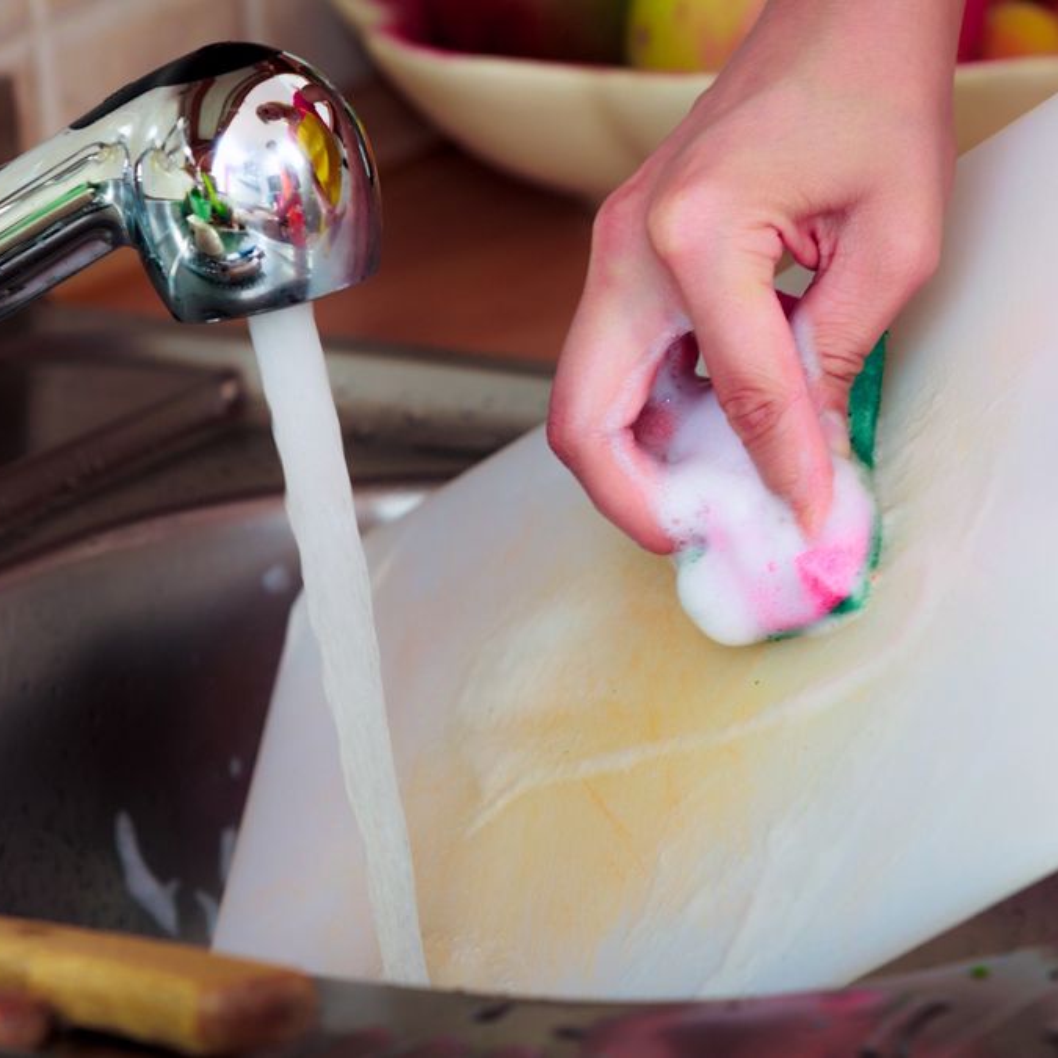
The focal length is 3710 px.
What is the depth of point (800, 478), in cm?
95.3
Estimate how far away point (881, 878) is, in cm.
91.5
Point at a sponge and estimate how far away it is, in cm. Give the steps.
Location: (753, 522)
Edges: (670, 364), (820, 627)
Apparent size = √((820 - 670)² + (627 - 364)²) = 303 px
Actual size ≈ 8.0 cm
Distance from the camera = focal length · actual size / apparent size = 3710 · 8.0 / 303 = 98.0 cm
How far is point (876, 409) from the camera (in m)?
0.997
